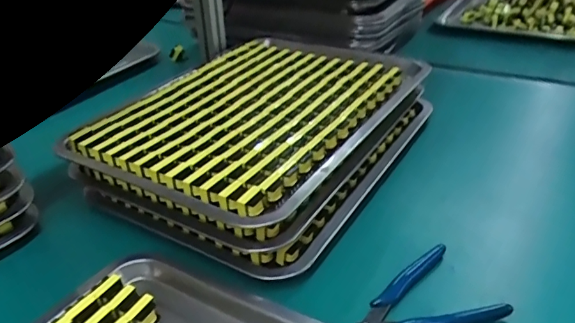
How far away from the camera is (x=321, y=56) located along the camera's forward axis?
64.3 cm

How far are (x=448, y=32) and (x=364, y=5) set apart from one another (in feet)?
0.863

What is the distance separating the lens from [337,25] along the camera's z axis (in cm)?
73.1

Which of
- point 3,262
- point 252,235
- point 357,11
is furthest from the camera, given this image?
point 357,11

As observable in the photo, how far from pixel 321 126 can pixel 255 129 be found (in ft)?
0.223

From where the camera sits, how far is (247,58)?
2.143 ft

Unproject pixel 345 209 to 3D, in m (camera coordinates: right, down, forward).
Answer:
(0.058, 0.049, 0.473)

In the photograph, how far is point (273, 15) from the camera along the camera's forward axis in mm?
780

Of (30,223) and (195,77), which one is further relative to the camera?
(195,77)

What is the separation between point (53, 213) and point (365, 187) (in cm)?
33.1

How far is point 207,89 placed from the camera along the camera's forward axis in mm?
578

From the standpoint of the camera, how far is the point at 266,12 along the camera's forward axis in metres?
0.783

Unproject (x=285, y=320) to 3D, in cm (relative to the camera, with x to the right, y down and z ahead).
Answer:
(-0.2, 11.9, 34.9)

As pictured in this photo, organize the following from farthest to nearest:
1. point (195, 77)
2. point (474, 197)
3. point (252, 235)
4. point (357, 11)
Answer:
point (474, 197) → point (357, 11) → point (195, 77) → point (252, 235)

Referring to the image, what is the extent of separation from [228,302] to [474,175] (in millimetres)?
914

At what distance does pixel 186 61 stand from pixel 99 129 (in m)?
0.385

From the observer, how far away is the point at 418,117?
1.992ft

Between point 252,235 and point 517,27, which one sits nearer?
point 252,235

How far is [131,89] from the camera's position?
815 millimetres

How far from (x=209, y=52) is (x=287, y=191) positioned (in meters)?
0.378

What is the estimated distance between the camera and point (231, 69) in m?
0.623

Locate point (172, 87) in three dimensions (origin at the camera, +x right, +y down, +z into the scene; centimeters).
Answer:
(-14.3, -9.2, 58.4)

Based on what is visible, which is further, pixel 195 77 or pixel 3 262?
pixel 195 77
